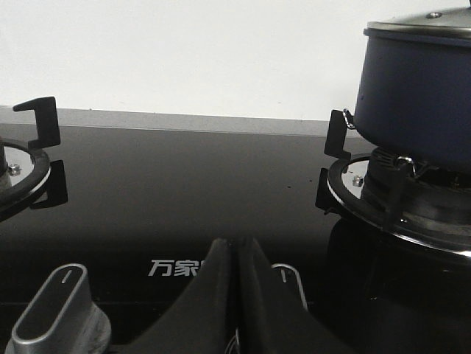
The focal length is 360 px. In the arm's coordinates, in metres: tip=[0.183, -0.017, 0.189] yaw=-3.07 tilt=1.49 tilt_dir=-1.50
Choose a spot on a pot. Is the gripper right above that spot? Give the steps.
Pot: at (416, 96)
Going straight down, the gripper lands: below the picture
Error right in the picture ≈ 0.127 m
Error up in the picture ≈ 0.156 m
Picture right, in the arm's axes = (cos(yaw), sin(yaw)) = (cos(-3.07), sin(-3.07)) = (-0.997, -0.072)
Picture up, in the arm's axes = (-sin(yaw), cos(yaw)) = (0.072, -0.997)
Move = error right · picture right + error up · picture up = 0.127 · (-0.997, -0.072) + 0.156 · (0.072, -0.997) = (-0.115, -0.165) m
Target = tip + move = (0.183, -0.017) + (-0.115, -0.165) = (0.068, -0.182) m
Distance to move = √((-0.115)² + (-0.165)²) = 0.201 m
Lined up (within 0.02 m)? 0.201 ≥ 0.02, so no
